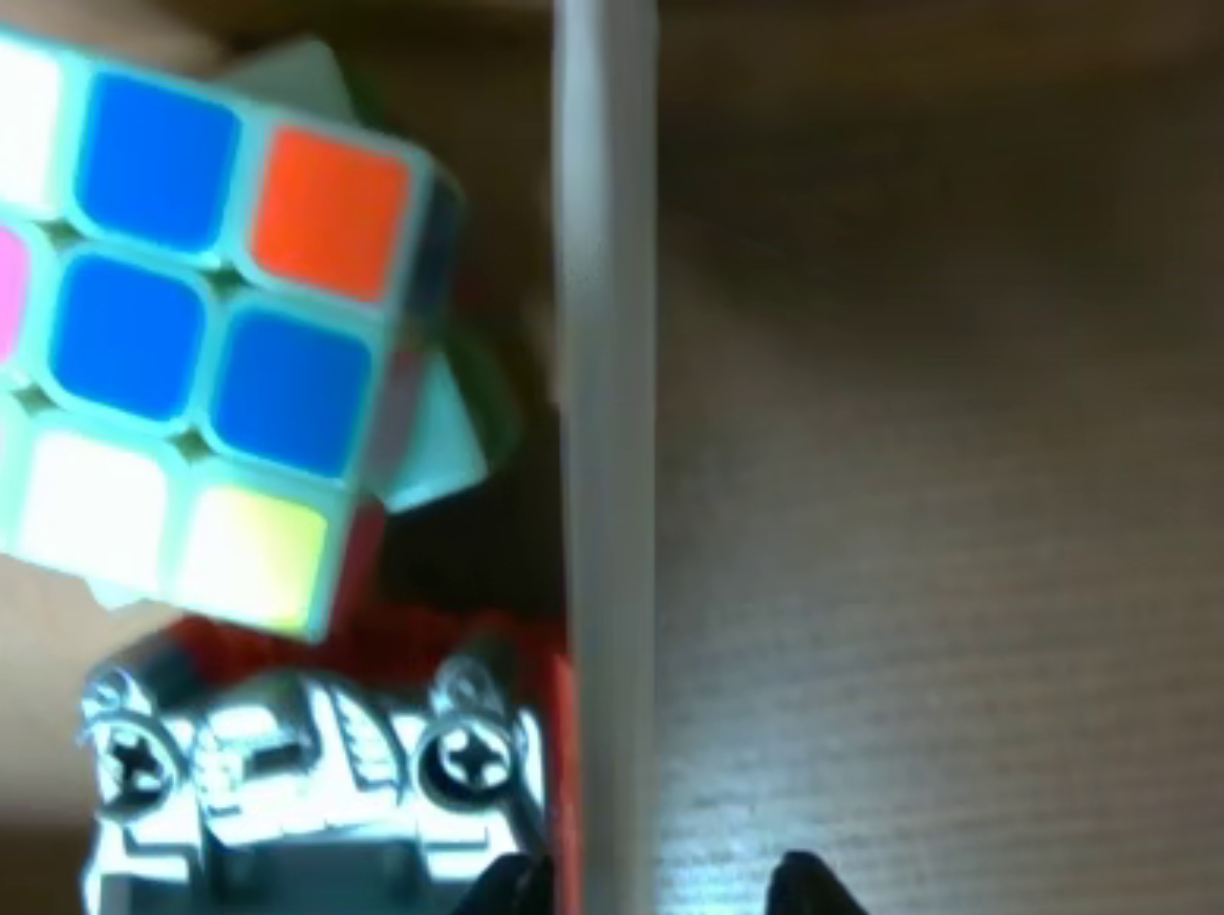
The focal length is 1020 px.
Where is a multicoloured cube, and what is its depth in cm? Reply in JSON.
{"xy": [162, 413], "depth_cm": 11.3}
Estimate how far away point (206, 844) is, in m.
0.12
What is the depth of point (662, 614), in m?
0.17
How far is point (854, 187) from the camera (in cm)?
15.8
